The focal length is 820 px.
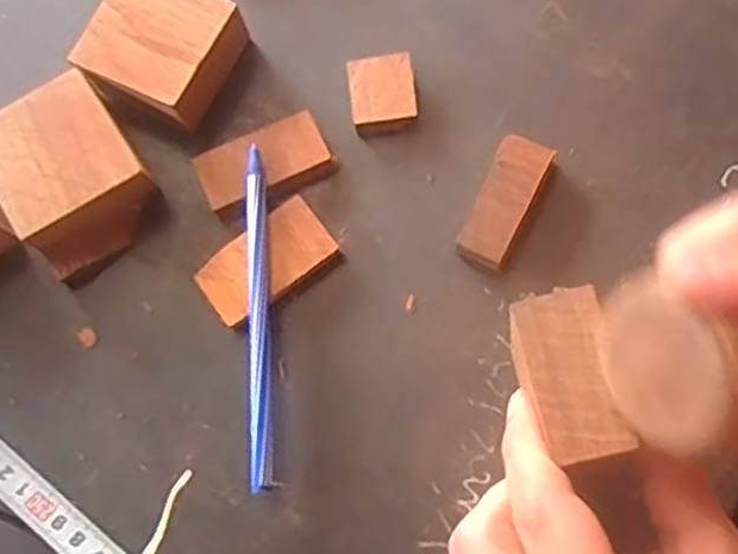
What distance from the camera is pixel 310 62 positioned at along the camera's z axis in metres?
0.374

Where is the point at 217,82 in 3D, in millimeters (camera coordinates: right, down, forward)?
(-66, -85, 363)

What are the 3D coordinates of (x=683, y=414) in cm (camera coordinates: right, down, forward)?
(8.7, 3.8, 22.3)

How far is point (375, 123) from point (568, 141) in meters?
0.083

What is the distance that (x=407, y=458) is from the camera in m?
0.320

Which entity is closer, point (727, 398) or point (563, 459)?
point (727, 398)

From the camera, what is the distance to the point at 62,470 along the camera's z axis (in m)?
0.335

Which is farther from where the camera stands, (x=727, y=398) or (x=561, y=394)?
(x=561, y=394)

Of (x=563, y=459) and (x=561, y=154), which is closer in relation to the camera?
(x=563, y=459)

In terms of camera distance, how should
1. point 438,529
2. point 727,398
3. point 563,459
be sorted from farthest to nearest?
point 438,529 → point 563,459 → point 727,398

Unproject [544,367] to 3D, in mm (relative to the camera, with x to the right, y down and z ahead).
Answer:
(56, 29, 260)

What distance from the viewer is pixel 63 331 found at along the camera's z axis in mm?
349

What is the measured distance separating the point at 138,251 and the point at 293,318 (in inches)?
2.88

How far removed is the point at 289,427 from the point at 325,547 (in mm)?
47

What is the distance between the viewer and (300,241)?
34.0 centimetres

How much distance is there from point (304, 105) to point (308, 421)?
0.138 meters

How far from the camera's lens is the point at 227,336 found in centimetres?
34.1

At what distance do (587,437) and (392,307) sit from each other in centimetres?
10.9

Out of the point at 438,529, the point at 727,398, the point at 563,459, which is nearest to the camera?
the point at 727,398

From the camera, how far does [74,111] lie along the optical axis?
34.7 centimetres

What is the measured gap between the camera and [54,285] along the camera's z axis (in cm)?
35.3

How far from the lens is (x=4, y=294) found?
1.166 ft

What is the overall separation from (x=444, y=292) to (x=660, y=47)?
148mm
